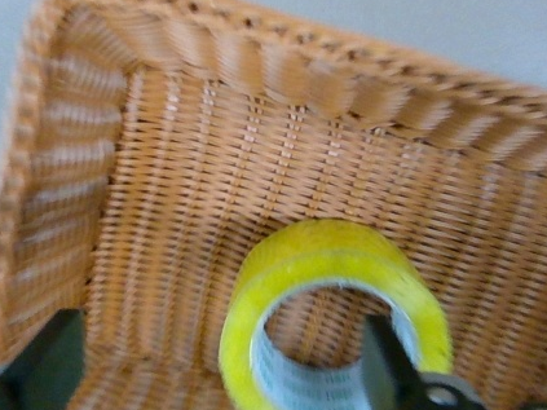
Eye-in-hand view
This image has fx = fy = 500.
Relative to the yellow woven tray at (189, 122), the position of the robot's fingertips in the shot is lower.
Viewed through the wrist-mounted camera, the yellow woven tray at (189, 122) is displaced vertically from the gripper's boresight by 70 millimeters up.
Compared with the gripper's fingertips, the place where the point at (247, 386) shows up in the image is lower.
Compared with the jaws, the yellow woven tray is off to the left.
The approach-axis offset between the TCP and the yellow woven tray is 122 millimeters.
